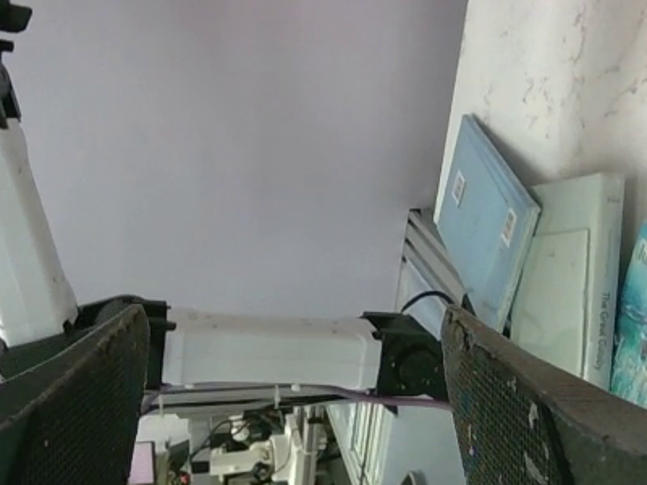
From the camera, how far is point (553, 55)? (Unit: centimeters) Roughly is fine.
56 centimeters
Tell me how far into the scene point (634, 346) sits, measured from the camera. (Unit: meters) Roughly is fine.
0.42 meters
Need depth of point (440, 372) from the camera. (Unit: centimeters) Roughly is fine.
58 centimeters
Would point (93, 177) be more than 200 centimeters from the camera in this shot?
No
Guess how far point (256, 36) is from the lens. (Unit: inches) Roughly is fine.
30 inches
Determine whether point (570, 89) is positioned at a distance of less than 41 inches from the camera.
Yes
